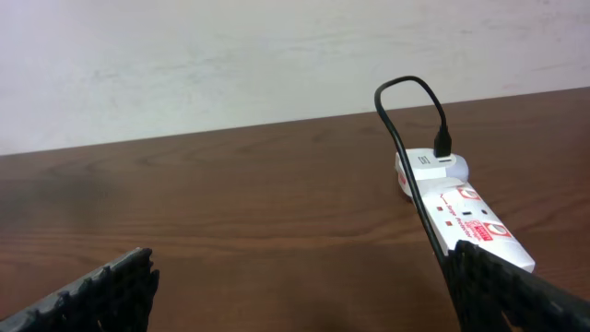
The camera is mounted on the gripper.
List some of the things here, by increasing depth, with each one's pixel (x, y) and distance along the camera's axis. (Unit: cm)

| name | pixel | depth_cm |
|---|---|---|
| white power strip | [456, 212] | 30.0 |
| black USB cable | [442, 141] | 32.5 |

